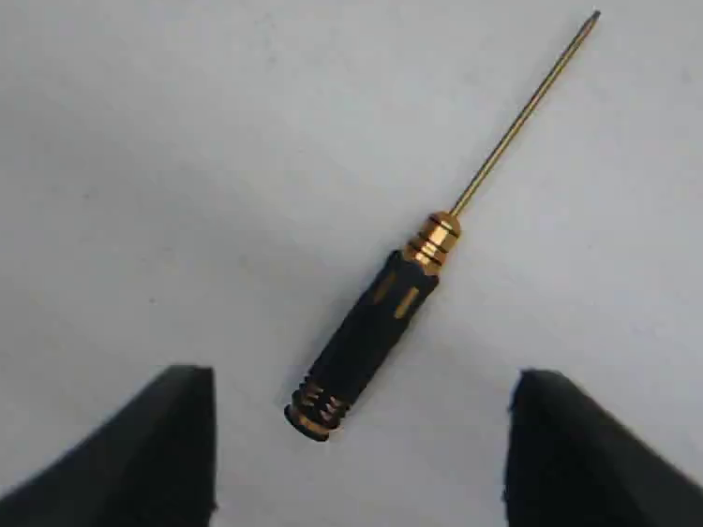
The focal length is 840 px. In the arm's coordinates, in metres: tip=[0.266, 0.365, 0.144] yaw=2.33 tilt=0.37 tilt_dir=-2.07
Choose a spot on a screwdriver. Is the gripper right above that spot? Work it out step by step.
Screwdriver: at (372, 333)
Going straight down, the gripper lands at: (406, 317)
Gap right in the image ≈ -0.011 m
Gap up in the image ≈ -0.006 m
Image right, in the arm's axes = (cos(yaw), sin(yaw)) = (cos(2.33), sin(2.33)) = (-0.688, 0.725)
Image up, in the arm's axes = (-sin(yaw), cos(yaw)) = (-0.725, -0.688)
Move = gap right * image right + gap up * image up = -0.011 * (-0.688, 0.725) + (-0.006) * (-0.725, -0.688) = (0.012, -0.004) m
New position = tip + move = (0.266, 0.365) + (0.012, -0.004) = (0.278, 0.361) m
Distance to move = sqrt(0.012^2 + (-0.004)^2) = 0.013 m
Lined up (within 0.02 m)? 0.013 < 0.02, so yes
